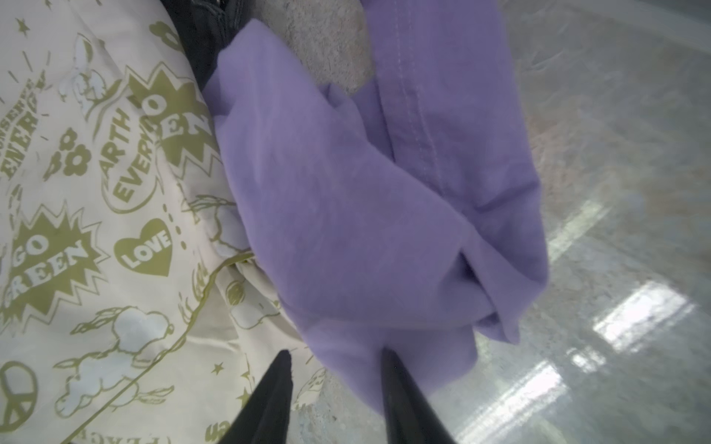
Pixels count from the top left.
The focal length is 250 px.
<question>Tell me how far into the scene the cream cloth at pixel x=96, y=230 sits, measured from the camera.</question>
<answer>128 mm</answer>
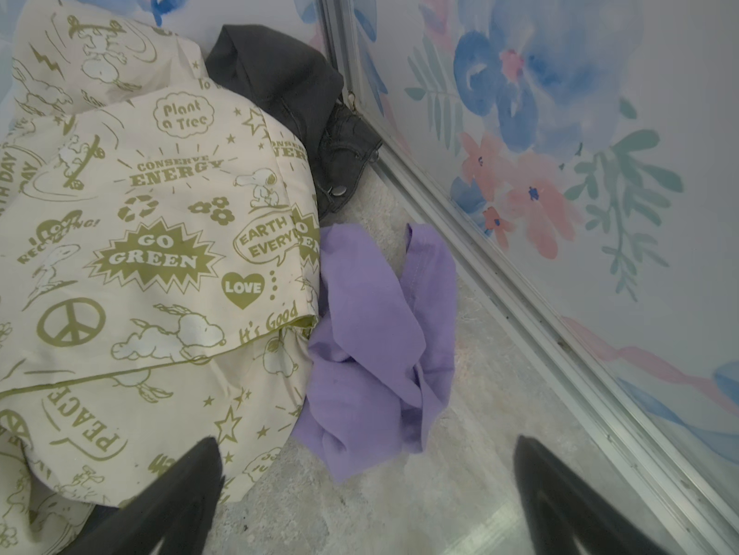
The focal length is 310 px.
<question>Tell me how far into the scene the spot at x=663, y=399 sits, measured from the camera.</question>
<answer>266 mm</answer>
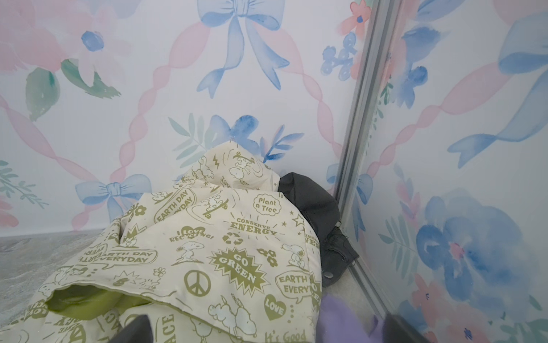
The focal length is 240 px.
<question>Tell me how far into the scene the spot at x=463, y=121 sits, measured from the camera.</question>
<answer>322 mm</answer>
